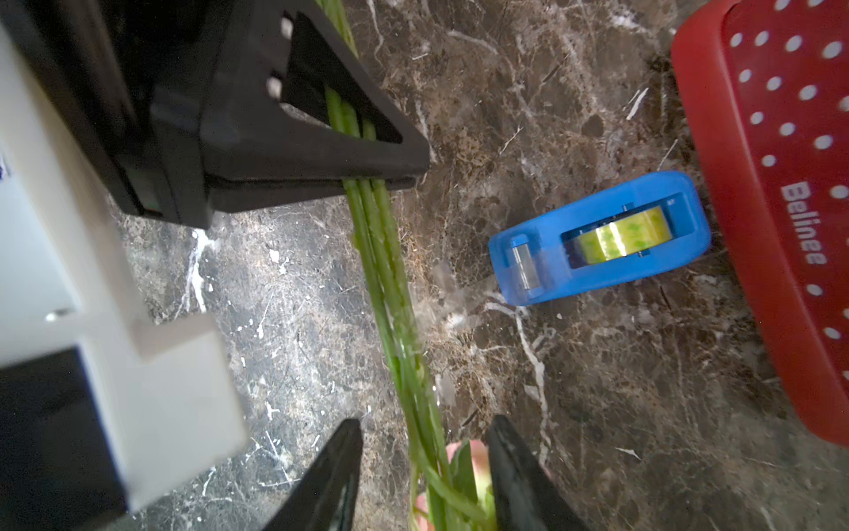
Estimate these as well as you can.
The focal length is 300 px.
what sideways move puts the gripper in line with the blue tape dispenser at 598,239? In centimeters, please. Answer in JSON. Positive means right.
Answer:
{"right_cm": 9.9}
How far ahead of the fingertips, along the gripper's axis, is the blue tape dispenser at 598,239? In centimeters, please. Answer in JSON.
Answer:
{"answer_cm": 9.6}
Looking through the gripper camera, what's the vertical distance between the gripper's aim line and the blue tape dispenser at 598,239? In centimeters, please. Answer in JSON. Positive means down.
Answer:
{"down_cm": -2.4}
